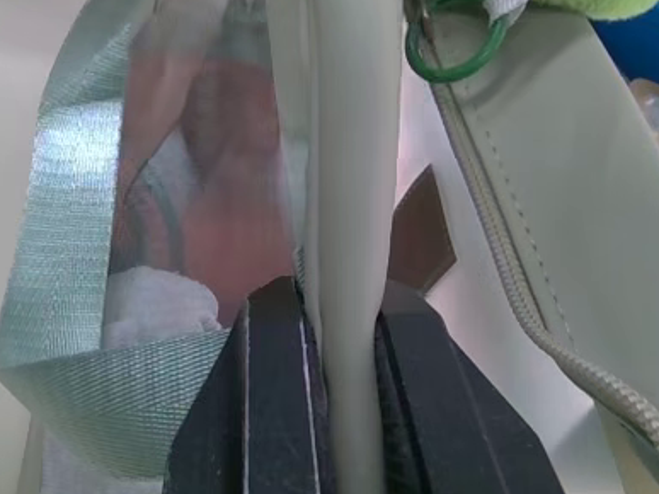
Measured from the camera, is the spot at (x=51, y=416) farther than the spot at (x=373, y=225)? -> yes
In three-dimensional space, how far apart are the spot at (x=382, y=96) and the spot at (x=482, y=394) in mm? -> approx. 36 mm
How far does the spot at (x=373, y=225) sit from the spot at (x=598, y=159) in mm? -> approx. 50 mm
